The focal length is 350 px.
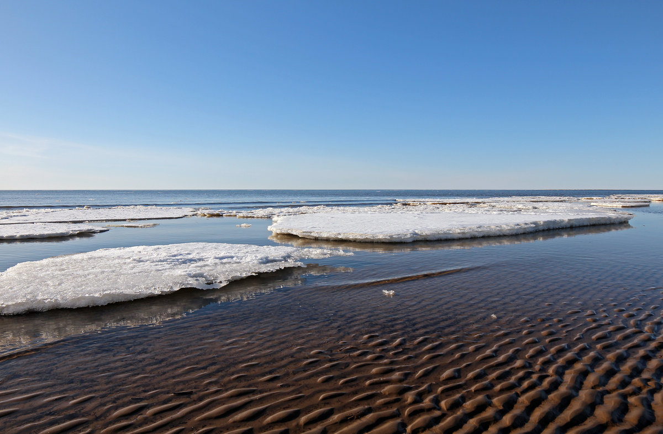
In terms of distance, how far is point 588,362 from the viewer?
4.67 metres

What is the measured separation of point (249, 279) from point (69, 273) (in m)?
4.50

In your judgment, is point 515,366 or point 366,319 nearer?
point 515,366

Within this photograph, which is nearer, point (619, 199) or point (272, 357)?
point (272, 357)

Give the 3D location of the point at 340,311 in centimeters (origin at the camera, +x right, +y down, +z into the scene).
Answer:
(17, 188, 693)

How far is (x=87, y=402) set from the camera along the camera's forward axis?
3930 mm

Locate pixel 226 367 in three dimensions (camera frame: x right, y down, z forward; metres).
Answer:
(-1.42, 2.04, 4.72)

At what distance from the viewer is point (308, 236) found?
1772 centimetres

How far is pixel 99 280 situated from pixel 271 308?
4.49 meters

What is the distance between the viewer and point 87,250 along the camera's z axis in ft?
48.9

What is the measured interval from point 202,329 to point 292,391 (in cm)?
269

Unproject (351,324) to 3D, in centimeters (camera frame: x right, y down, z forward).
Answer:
(36, 192, 620)

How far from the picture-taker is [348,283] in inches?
356

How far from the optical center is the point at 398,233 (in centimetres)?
1620

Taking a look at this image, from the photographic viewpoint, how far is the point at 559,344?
526 centimetres

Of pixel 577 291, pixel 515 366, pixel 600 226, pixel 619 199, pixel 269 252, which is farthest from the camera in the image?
pixel 619 199

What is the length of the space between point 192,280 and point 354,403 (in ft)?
19.7

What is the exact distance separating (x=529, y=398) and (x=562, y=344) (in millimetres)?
1854

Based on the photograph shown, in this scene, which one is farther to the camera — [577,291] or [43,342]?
[577,291]

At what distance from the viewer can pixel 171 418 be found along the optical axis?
365 cm

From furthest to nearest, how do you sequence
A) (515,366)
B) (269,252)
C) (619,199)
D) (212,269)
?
(619,199)
(269,252)
(212,269)
(515,366)

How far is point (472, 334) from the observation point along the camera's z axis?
5.69 meters

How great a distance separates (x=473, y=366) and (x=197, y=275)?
7001 mm
